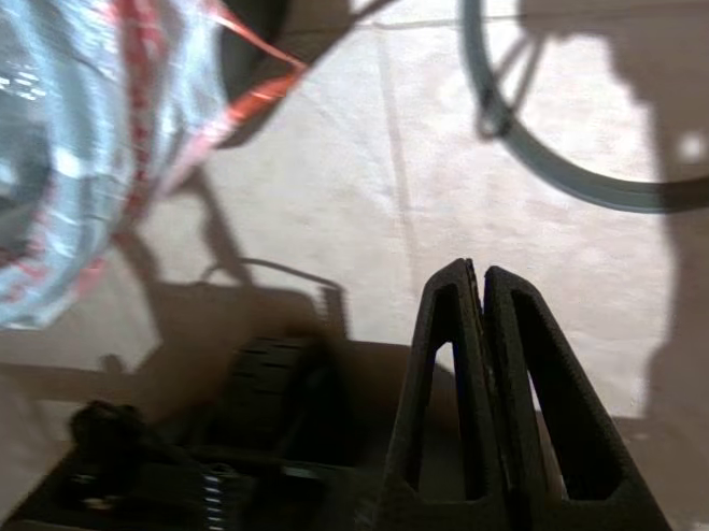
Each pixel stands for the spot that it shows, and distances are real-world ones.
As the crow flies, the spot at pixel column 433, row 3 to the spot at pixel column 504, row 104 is 8.2 cm.
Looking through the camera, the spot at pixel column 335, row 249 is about 60.2 cm away.
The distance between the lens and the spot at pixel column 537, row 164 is 50.2 cm.
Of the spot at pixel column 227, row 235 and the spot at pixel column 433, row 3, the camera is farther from the spot at pixel column 227, row 235.
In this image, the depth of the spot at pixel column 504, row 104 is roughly 48.7 cm.
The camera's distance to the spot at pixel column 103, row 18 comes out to 26.1 cm.
